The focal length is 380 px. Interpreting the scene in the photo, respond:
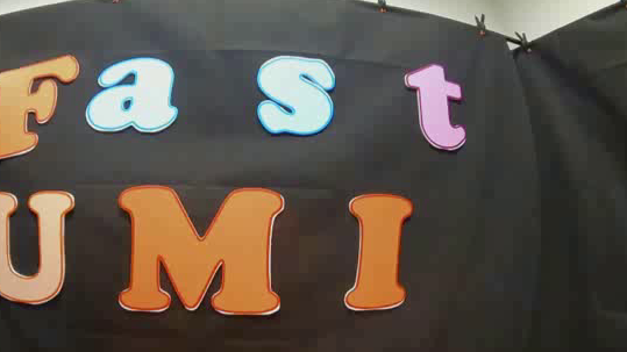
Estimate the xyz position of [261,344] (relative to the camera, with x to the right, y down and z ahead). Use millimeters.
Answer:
(-110, 438, 767)

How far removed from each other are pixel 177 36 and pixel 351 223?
0.72 m

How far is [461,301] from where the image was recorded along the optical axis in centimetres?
87.6

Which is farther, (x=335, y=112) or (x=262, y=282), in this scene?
(x=335, y=112)

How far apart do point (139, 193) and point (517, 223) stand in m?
1.00

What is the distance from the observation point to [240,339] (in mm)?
760

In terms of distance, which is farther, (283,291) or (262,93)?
(262,93)

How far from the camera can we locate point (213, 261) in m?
0.78

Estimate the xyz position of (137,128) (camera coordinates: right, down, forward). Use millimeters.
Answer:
(-409, -143, 819)

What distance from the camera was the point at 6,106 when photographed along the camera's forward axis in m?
0.75

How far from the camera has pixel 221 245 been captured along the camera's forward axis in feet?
2.59

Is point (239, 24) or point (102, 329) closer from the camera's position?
point (102, 329)

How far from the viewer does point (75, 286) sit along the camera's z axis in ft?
2.29

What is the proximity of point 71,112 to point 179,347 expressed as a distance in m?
0.72

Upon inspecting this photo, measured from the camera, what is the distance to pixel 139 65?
33.85 inches

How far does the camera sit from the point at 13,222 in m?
0.70

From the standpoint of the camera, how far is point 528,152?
1031mm

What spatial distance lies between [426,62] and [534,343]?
1003mm

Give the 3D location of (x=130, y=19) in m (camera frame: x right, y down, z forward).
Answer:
(-0.486, -0.542, 0.890)

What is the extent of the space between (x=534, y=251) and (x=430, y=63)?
696 mm

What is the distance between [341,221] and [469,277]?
1.294 ft
